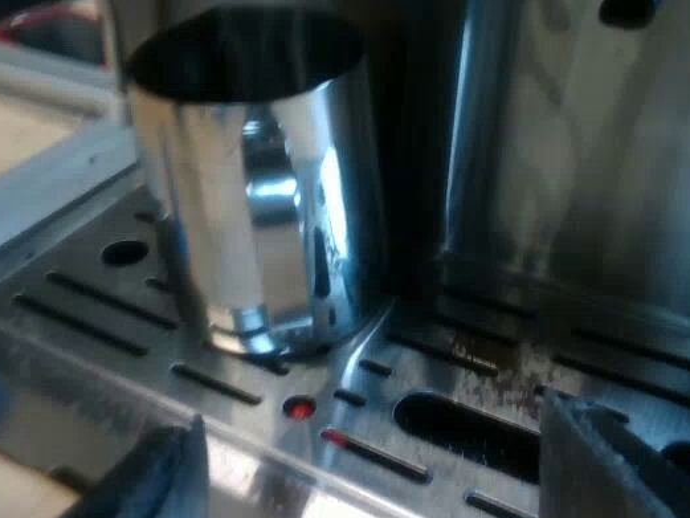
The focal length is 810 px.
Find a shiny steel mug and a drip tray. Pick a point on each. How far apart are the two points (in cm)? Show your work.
Shiny steel mug: pixel (299, 272), depth ~ 25.2 cm
Drip tray: pixel (376, 461), depth ~ 23.7 cm
Offset across the image ~ 6.1 cm
Depth offset = 25.2 - 23.7 = 1.5 cm
Straight-line distance = sqrt(offset across the image**2 + depth offset**2) = sqrt(6.1**2 + 1.5**2) = 6.3 cm
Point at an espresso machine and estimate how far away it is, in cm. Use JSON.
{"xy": [543, 236], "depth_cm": 28.8}
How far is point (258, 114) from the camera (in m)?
0.217
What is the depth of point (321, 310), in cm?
26.4
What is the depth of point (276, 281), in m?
0.254
